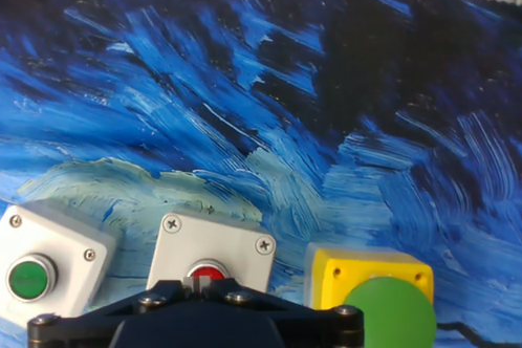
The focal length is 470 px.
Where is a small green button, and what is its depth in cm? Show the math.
Pixel: (27, 280)
Opposite edges: (8, 280), (47, 280)
Size in pixels = 47 - 8 = 39 px
Physical size ~ 2.3 cm
Distance from the camera = focal length * physical size / size in pixels = 470 * 2.3 / 39 = 27.7 cm
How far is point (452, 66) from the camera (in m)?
0.371
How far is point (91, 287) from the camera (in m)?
0.299
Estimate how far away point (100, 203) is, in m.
0.369
